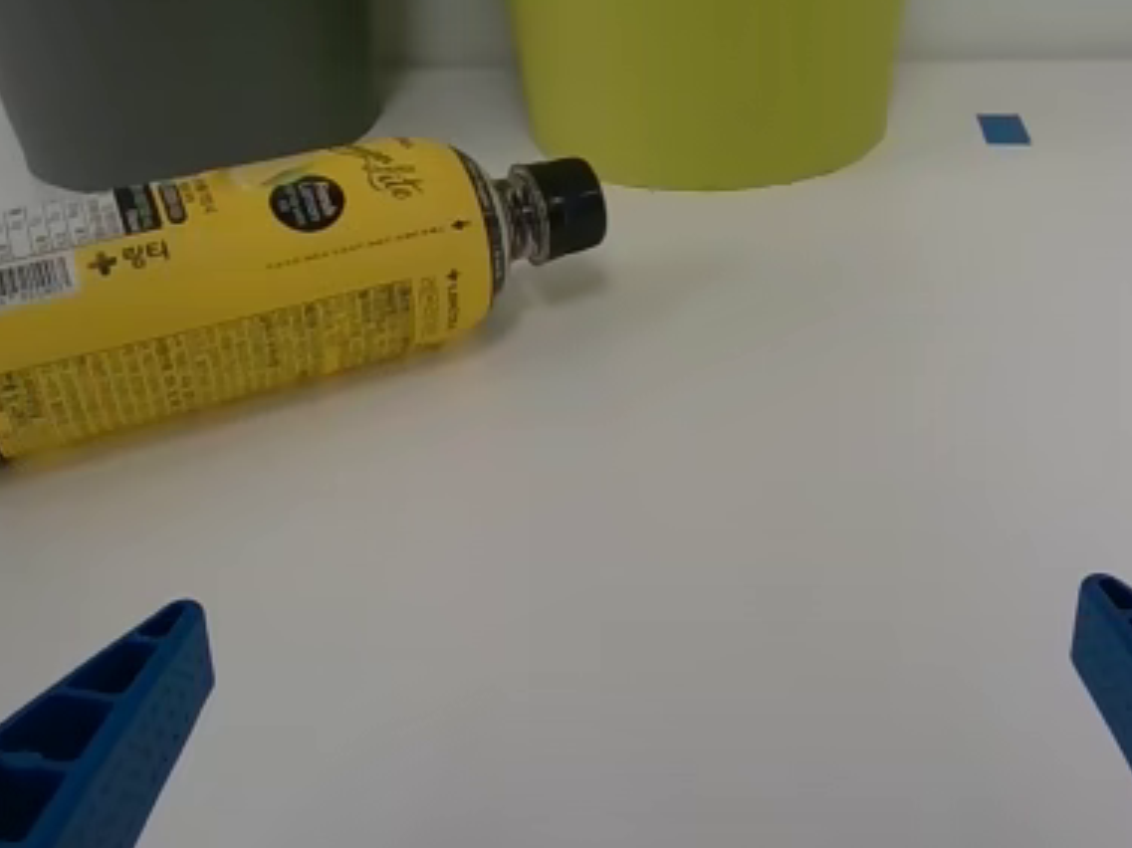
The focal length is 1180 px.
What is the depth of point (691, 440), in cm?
31.7
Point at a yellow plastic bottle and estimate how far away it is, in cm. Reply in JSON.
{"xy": [67, 318], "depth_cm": 29.2}
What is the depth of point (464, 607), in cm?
26.2
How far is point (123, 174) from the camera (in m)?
0.49
